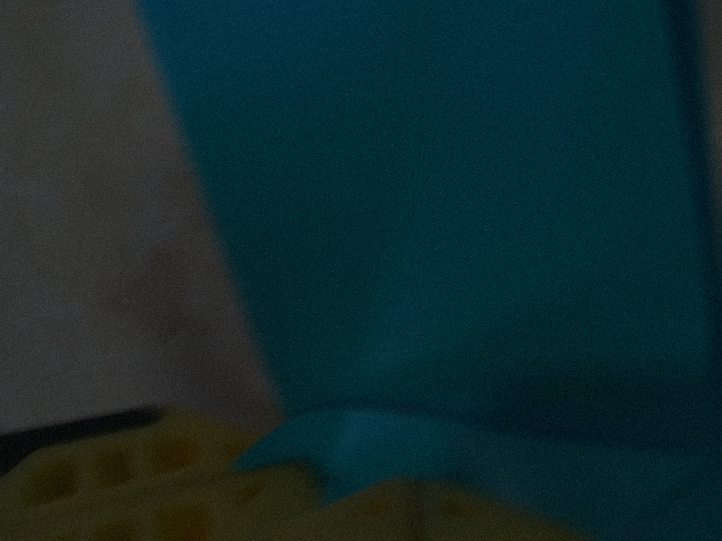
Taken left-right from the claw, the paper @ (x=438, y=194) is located 4 millimetres right.
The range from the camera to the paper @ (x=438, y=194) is 85 millimetres.
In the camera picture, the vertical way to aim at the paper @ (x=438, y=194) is up.
